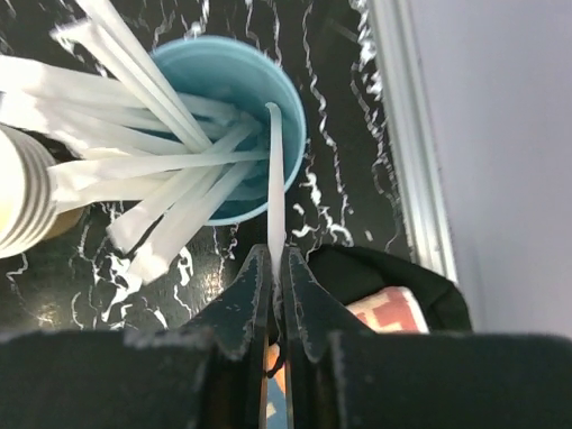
How far is the spot at 183,256 beyond the spot at 201,125 as seen from the camera (millimeters)? A rough figure will do. Tell me briefly.
by 89 millimetres

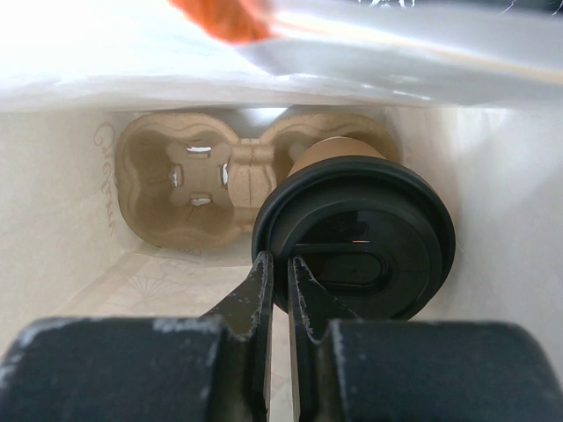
How far is the spot at 435,307 beyond the spot at 355,163 as seen from the camera (millimeters)? A rough figure will do. Tell me briefly.
by 36 millimetres

